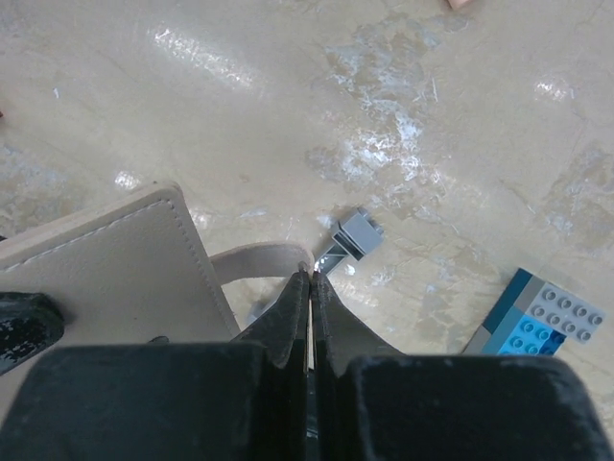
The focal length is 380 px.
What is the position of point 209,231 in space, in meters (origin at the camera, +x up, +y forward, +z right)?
(0.004, 0.340, -0.095)

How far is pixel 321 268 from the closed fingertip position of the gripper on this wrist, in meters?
0.178

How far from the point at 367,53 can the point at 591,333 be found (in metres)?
0.297

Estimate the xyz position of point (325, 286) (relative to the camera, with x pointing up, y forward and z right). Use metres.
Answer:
(-0.016, 0.124, 0.004)

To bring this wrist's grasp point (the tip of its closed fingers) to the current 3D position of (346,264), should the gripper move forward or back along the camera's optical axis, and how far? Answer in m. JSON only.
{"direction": "forward", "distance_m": 0.196}

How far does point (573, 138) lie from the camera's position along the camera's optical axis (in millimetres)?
317

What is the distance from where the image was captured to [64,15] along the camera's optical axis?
11.86 inches

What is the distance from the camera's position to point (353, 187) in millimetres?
329

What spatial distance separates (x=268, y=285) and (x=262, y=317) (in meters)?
0.258

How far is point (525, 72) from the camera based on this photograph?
0.306 meters

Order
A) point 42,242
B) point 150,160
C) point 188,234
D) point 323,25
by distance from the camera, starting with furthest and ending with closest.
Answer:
point 150,160
point 323,25
point 188,234
point 42,242

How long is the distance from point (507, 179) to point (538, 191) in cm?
3.0

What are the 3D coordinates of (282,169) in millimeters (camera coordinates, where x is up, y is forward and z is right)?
(58, 327, -28)

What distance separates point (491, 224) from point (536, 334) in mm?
100

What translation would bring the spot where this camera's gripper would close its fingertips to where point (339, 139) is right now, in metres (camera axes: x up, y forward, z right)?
(0.100, 0.171, 0.022)

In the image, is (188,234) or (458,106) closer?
(188,234)

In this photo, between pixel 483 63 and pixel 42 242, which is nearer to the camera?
pixel 42 242

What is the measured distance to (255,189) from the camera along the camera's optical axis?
1.086 feet

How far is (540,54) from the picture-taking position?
0.303m

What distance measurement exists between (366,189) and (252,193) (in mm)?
100

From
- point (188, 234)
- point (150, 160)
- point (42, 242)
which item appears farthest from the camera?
point (150, 160)

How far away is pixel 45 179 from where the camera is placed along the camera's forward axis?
33.1 centimetres

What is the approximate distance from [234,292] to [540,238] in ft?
0.930

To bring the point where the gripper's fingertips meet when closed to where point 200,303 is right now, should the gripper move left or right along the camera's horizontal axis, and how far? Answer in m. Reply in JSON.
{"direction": "left", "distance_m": 0.033}

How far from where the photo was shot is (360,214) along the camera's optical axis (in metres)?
0.306

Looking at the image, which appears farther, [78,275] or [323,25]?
[323,25]

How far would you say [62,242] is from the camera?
3.18 inches
